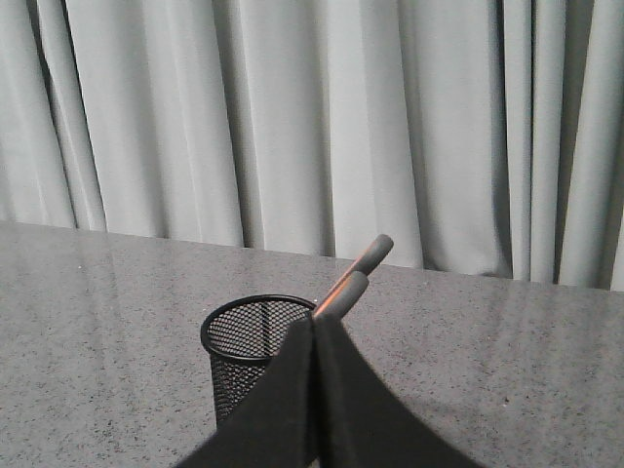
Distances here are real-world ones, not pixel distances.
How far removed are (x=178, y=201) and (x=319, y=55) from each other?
33.8cm

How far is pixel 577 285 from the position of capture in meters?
0.615

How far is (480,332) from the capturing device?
0.500 metres

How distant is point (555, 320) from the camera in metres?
0.521

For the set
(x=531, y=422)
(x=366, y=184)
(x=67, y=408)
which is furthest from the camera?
(x=366, y=184)

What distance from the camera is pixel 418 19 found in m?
0.619

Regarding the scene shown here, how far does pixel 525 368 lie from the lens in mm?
440

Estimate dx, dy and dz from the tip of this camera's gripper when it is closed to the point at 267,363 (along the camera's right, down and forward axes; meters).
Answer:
(-0.031, 0.055, 0.181)

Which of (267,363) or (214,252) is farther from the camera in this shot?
(214,252)

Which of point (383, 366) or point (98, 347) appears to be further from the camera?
point (98, 347)

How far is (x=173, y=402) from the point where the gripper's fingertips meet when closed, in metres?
0.338

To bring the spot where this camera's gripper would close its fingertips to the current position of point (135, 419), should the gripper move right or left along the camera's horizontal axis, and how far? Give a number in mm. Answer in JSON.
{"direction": "left", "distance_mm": 147}

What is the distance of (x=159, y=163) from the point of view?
31.63 inches

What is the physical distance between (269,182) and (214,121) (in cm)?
12.2

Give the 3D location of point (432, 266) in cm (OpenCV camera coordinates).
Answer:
(17.5, 6.4, 71.6)

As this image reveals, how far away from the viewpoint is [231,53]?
2.313ft

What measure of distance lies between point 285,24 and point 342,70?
10.0 centimetres

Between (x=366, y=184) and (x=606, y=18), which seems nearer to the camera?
(x=606, y=18)

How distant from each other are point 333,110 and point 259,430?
0.620 meters

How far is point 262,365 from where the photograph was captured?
0.981ft

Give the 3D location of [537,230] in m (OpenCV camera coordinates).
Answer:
(0.284, 0.009, 0.616)

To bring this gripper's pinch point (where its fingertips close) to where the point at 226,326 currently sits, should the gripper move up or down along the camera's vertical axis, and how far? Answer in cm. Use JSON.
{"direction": "down", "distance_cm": 4.6}

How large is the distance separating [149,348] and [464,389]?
0.307m

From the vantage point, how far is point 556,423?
0.372 metres

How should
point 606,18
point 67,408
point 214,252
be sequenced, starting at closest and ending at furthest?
1. point 67,408
2. point 606,18
3. point 214,252

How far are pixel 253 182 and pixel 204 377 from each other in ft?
1.213

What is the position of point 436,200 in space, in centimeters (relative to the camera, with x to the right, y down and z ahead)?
(17.2, -3.4, 68.4)
